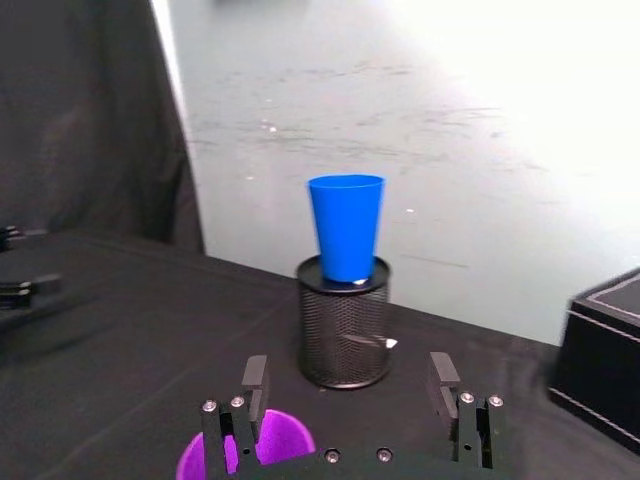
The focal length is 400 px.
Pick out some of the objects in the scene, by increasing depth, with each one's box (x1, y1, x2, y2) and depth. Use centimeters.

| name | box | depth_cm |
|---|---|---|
| purple cup | [176, 409, 315, 480] | 21.3 |
| black box | [549, 269, 640, 454] | 28.8 |
| blue plastic cup | [309, 174, 385, 282] | 30.3 |
| black mesh pen holder | [297, 256, 390, 389] | 32.5 |

